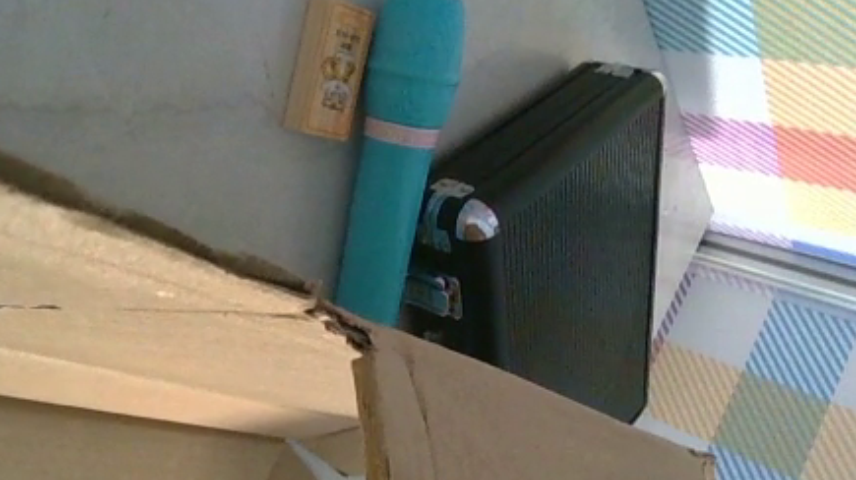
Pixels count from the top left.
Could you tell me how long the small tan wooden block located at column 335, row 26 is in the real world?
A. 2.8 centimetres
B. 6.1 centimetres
B.
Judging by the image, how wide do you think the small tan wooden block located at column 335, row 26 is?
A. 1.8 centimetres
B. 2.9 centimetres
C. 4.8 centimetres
B.
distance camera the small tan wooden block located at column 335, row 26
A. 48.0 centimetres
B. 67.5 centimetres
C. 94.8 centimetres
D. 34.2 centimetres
D.
